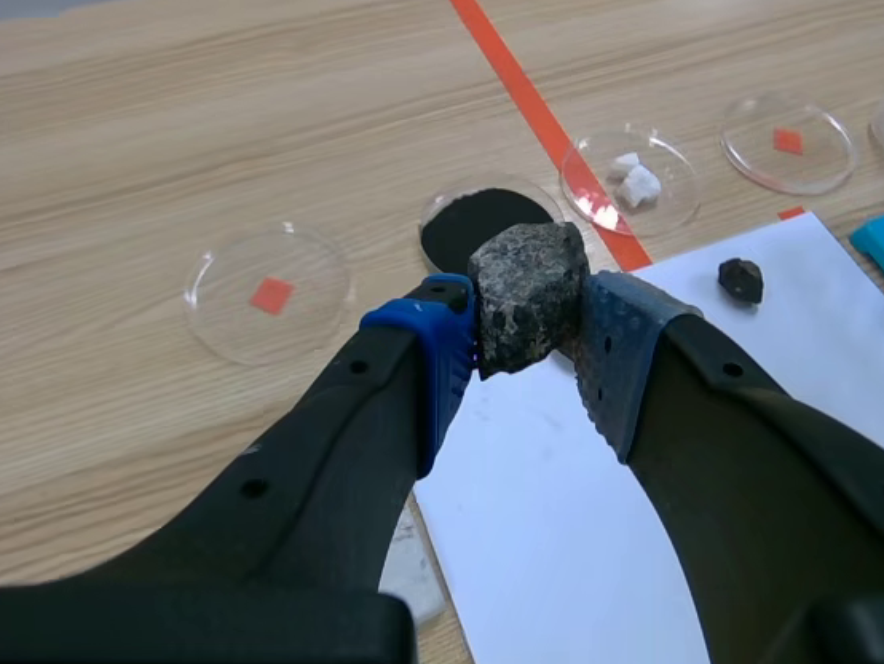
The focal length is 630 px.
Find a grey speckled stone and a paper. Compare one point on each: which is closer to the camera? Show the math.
Grey speckled stone: pixel (528, 273), depth ≈ 13.9 cm
Paper: pixel (560, 569), depth ≈ 28.4 cm
Depths: 13.9 < 28.4
Closer: grey speckled stone
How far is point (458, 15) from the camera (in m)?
0.505
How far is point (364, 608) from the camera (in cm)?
5.2
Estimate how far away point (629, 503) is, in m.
0.300
